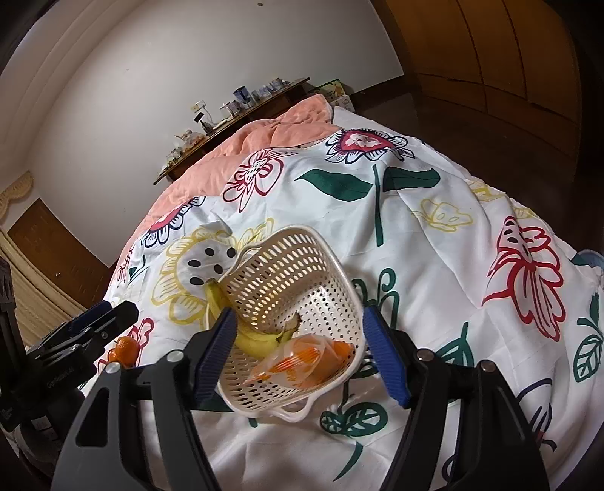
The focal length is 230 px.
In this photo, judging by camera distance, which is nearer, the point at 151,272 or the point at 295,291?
the point at 295,291

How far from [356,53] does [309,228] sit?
3.127 m

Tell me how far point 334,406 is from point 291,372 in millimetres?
55

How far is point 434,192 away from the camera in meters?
0.305

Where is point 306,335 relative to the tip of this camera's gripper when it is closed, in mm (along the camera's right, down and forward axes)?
(5, 36, 59)

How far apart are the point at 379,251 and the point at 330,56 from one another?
296.2 cm

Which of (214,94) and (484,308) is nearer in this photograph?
(484,308)

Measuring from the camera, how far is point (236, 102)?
212.7cm

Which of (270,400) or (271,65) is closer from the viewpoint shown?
(270,400)

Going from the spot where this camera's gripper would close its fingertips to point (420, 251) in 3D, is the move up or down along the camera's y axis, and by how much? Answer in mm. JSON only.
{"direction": "up", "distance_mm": 35}

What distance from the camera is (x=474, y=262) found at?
0.640 feet

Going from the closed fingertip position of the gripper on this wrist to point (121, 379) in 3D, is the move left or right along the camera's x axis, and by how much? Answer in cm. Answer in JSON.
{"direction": "left", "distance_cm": 6.6}

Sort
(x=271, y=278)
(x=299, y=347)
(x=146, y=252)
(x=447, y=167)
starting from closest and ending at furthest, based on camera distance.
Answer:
(x=299, y=347) < (x=271, y=278) < (x=447, y=167) < (x=146, y=252)

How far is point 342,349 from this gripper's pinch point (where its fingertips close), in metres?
0.088

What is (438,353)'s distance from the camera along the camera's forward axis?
0.131m

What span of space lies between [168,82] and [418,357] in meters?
3.076

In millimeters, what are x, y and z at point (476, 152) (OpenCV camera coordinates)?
(1107, -611, 1049)

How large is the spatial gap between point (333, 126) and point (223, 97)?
2.217 m

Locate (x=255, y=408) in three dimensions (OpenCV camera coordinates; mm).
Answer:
(-41, 148, 177)

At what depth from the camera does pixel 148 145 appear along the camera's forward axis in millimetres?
2252

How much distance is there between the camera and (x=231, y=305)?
246mm

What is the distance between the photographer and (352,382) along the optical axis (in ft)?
0.601

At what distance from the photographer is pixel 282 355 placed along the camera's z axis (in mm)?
181

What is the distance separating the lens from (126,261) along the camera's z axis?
2.061 feet

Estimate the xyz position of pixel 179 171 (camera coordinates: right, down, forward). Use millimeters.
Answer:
(-1334, -864, 2237)

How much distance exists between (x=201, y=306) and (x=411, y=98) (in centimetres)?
285.0

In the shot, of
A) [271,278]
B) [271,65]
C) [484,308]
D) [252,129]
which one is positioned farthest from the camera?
[271,65]
